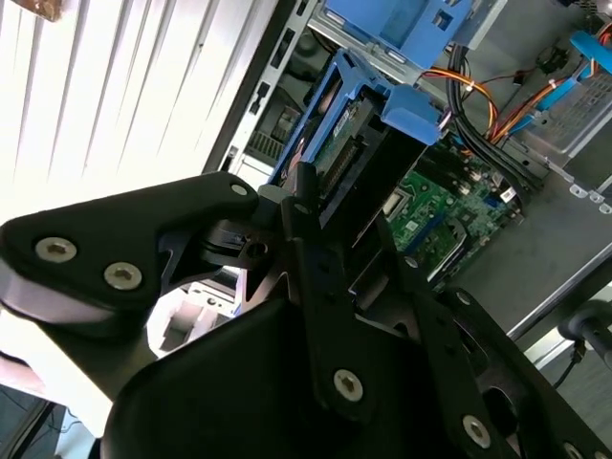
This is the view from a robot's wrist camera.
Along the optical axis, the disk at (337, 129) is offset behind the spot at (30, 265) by 90 mm.
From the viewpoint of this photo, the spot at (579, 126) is 310 mm away.
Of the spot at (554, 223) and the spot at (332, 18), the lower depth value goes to the spot at (332, 18).
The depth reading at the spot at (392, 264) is 122 mm.
